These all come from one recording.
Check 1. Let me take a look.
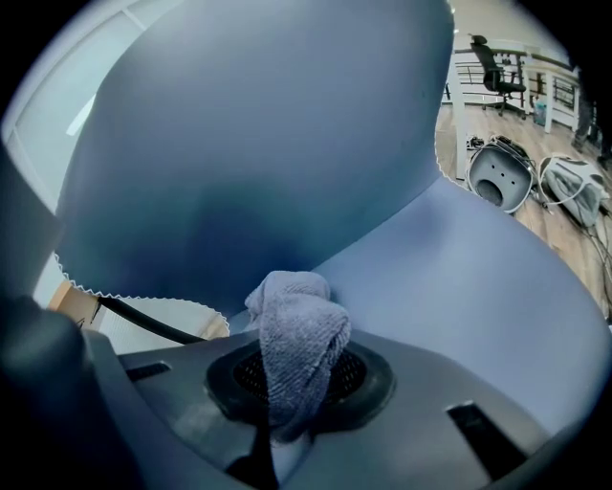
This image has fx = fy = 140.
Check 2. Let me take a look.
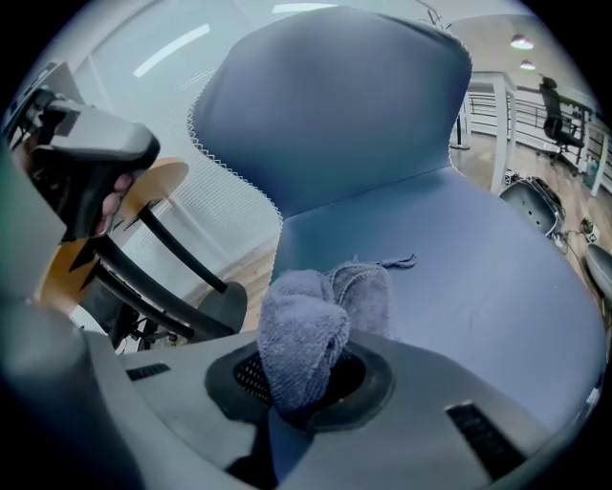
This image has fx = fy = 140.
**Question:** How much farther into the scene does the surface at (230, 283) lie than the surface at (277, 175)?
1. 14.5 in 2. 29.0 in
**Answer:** 2

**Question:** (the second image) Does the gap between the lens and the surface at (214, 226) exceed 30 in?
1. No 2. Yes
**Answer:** 2

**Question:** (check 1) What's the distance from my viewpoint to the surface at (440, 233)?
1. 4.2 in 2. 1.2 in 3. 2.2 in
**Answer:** 1

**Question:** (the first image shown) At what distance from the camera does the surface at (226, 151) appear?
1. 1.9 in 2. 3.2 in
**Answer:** 2

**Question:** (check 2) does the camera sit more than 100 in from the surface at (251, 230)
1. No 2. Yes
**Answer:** 1

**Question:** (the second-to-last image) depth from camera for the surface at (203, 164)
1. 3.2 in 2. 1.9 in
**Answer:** 1

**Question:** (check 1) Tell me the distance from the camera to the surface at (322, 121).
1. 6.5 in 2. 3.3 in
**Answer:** 2

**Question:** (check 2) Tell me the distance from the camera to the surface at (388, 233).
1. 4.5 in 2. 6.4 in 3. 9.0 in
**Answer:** 2

